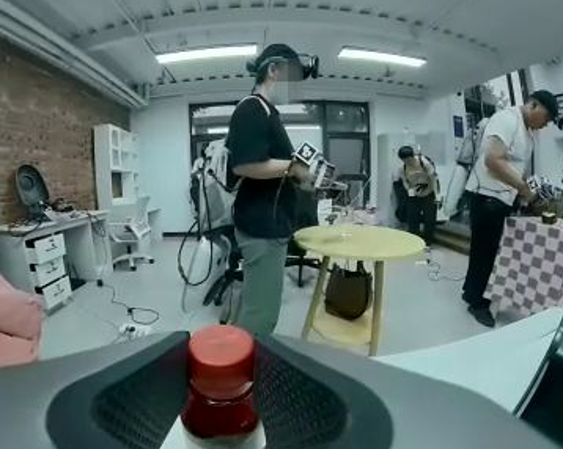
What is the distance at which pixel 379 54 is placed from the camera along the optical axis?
259.4 cm

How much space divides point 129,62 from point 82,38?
3.014ft

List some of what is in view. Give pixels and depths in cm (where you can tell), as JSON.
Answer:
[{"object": "brick wall", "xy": [13, 87]}, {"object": "round yellow table", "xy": [360, 242], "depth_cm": 106.3}]

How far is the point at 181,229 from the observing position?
4.253 m

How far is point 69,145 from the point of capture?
217.3 centimetres

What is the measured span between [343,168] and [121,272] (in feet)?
14.259

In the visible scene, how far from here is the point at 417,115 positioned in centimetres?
461.8

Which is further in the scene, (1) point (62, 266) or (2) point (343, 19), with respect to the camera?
(2) point (343, 19)

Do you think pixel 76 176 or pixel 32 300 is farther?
pixel 76 176

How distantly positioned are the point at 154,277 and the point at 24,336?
6.227 feet

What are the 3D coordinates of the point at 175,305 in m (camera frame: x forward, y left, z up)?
(1.805, 0.871, -0.697)

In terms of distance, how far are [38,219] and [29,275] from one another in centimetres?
56.6

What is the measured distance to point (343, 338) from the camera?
1.077 m

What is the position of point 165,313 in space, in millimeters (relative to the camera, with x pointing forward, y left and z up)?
(1666, 891, -722)

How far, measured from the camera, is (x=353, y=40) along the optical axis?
9.454ft

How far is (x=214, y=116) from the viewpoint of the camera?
4.339 meters

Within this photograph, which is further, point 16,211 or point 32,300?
point 16,211

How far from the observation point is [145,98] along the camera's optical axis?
3601 millimetres
